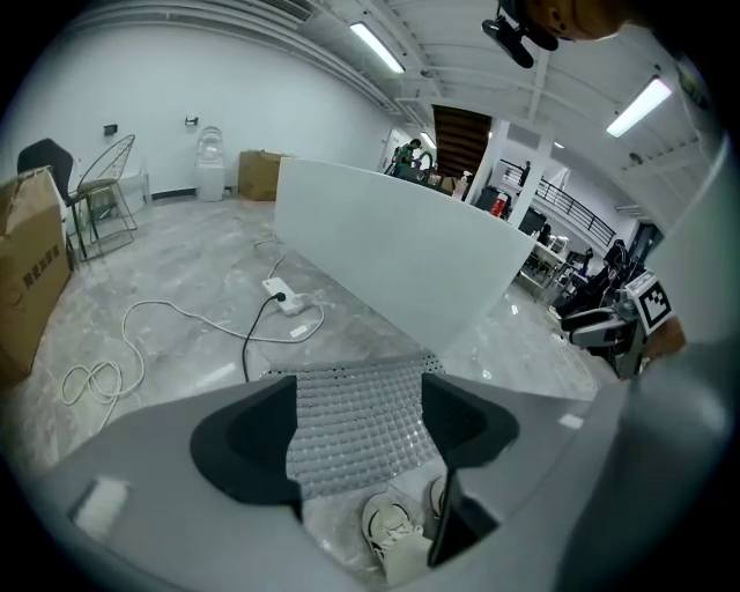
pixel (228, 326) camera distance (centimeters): 52.5
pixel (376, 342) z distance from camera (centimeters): 68.4
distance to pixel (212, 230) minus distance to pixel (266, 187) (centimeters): -97.6
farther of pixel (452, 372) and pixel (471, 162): pixel (471, 162)
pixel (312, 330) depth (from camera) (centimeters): 64.2
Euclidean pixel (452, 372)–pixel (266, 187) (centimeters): 285.3
